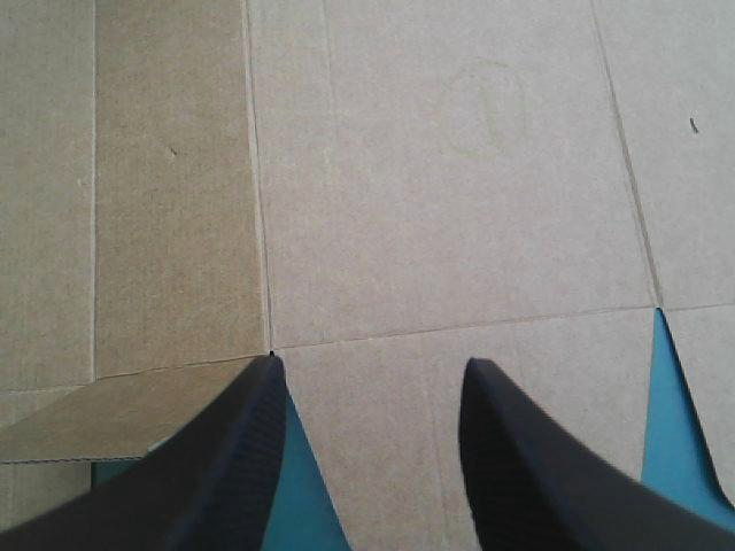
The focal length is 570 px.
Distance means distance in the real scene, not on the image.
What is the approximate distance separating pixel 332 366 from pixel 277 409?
0.162 m

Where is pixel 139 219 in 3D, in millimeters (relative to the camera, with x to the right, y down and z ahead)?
(-119, -15, 300)

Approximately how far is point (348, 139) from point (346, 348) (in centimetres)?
11.0

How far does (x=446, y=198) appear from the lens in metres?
0.287

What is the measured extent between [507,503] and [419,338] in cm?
18.1

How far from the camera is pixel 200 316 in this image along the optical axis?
28.3 cm

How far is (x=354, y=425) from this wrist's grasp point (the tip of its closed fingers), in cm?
14.8

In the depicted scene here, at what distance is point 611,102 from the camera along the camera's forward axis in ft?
0.950

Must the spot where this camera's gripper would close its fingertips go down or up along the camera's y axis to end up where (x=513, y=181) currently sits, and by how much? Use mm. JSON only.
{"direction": "up", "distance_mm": 66}

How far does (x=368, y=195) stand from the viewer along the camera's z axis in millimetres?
292

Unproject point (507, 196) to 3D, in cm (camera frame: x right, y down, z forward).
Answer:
(7.0, -2.6, 28.3)

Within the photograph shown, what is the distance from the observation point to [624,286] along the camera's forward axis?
26.7cm

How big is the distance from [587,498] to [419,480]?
19.6 cm

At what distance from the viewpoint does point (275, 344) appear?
0.904 feet

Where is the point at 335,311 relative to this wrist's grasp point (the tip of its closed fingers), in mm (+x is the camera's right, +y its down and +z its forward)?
(-16, -1, 155)

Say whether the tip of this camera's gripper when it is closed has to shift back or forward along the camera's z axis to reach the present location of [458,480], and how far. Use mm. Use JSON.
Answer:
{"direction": "forward", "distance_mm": 129}

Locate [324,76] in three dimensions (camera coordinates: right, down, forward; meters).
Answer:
(-0.023, -0.095, 0.313)

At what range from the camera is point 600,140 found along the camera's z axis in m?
0.285

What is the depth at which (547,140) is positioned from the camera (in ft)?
0.945

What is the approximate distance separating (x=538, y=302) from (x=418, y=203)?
0.075 meters

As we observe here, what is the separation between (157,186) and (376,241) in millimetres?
121

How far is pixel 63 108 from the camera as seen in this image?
32.3 centimetres
